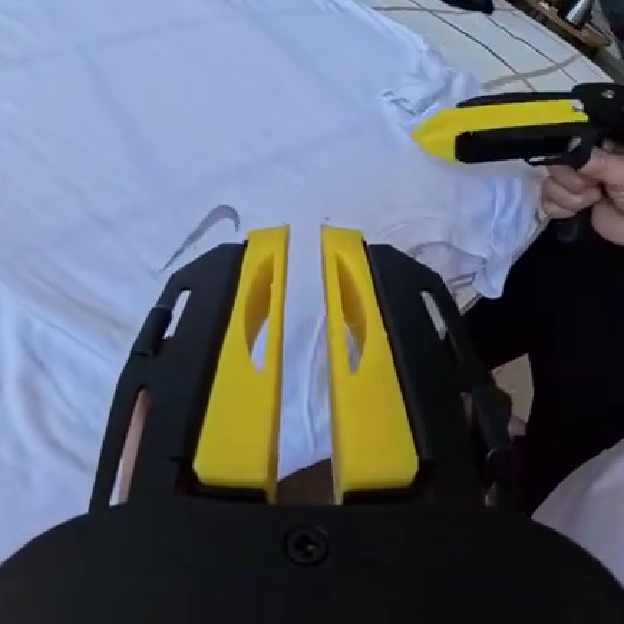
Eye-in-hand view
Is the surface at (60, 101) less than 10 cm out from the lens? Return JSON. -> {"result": false}
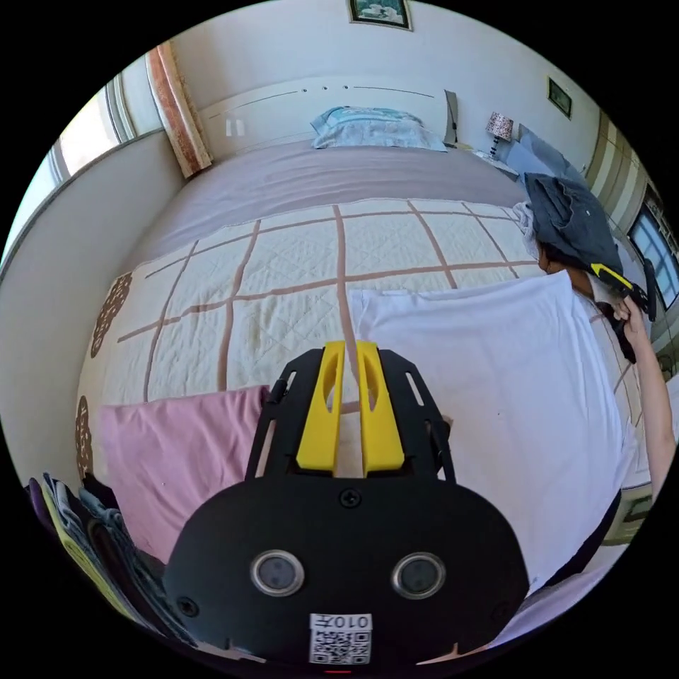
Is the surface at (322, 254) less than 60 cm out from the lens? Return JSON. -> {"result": true}
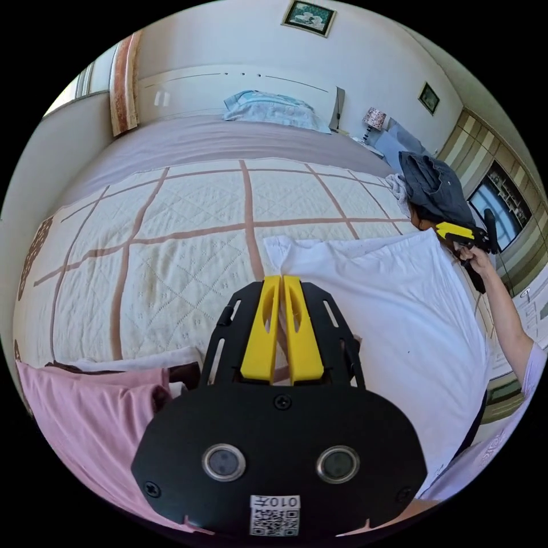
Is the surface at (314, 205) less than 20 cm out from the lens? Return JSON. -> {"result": false}
